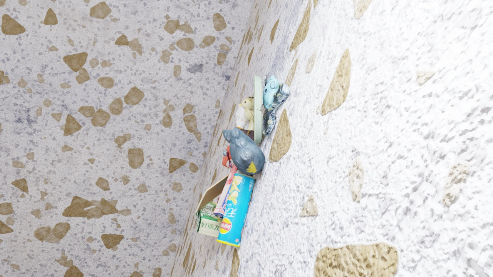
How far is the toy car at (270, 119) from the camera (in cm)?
106.1
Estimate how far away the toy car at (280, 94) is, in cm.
102.8
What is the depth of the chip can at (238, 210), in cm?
106.8
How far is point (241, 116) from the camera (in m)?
1.479
